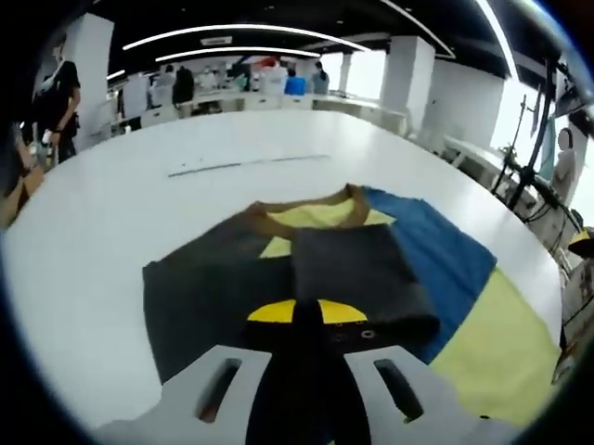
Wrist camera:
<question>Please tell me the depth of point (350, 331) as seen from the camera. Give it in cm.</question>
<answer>7.7</answer>
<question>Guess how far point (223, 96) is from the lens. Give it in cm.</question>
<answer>173.6</answer>
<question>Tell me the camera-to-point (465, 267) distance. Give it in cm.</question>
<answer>15.1</answer>
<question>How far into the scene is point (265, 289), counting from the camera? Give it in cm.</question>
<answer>12.7</answer>
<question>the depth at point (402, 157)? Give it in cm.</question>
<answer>42.5</answer>
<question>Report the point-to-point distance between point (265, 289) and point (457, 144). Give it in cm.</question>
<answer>217.3</answer>
